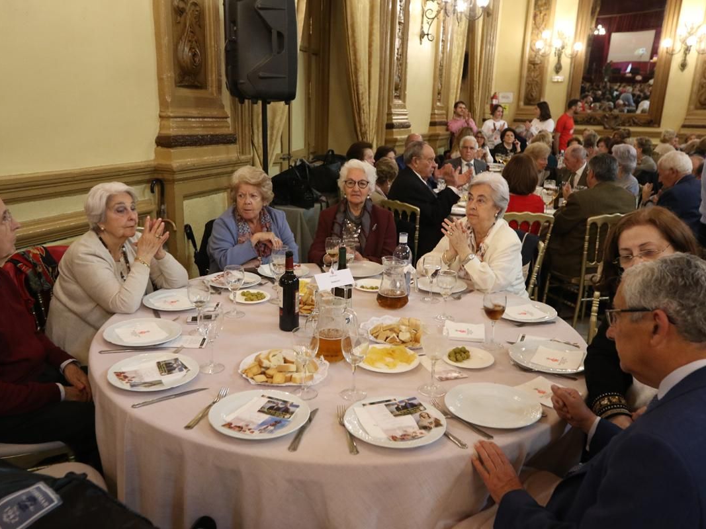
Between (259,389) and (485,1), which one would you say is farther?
(485,1)

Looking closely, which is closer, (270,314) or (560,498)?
(560,498)

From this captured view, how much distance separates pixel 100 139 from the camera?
10.3 ft

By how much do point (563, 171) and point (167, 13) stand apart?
4719mm

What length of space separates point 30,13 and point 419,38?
6282 mm

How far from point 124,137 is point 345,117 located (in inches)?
141

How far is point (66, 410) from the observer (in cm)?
184

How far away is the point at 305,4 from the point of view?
16.5 feet

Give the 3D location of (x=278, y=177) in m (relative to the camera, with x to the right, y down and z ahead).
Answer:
(-0.66, -0.77, 4.63)

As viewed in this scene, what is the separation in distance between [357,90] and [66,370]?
16.1 feet

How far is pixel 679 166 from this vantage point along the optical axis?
4.37m

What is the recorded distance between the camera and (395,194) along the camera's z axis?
170 inches

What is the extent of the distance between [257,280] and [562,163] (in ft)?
19.9

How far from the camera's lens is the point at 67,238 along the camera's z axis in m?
2.98

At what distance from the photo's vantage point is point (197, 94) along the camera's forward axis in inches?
150

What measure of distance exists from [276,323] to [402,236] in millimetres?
775

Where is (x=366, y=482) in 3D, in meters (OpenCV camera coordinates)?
(0.03, 0.49, 1.19)

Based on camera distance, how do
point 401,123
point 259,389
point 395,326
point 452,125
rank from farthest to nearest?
point 452,125 → point 401,123 → point 395,326 → point 259,389

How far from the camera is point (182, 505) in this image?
53.3 inches

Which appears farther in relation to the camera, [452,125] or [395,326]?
[452,125]

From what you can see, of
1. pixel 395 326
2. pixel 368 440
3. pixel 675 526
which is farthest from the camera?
pixel 395 326

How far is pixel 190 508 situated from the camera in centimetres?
132

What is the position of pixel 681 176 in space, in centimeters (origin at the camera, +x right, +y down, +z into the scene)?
(270, -72, 437)
